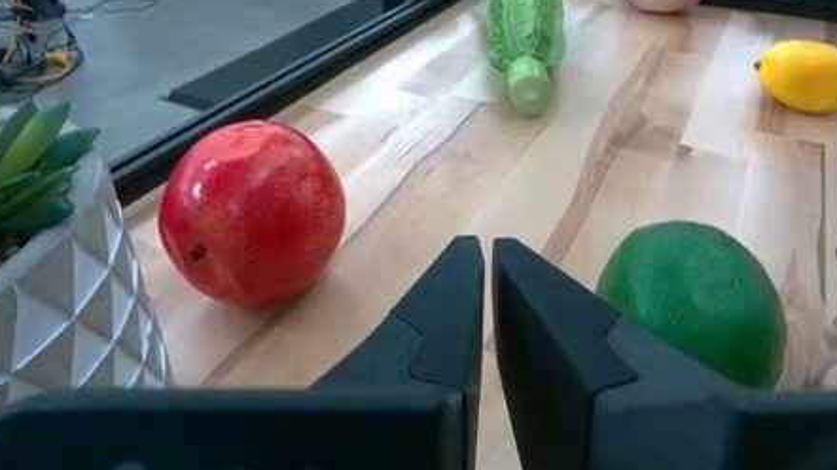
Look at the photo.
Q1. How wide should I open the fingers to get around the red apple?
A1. around 7.9 cm

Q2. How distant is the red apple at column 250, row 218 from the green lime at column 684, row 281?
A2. around 16.8 cm

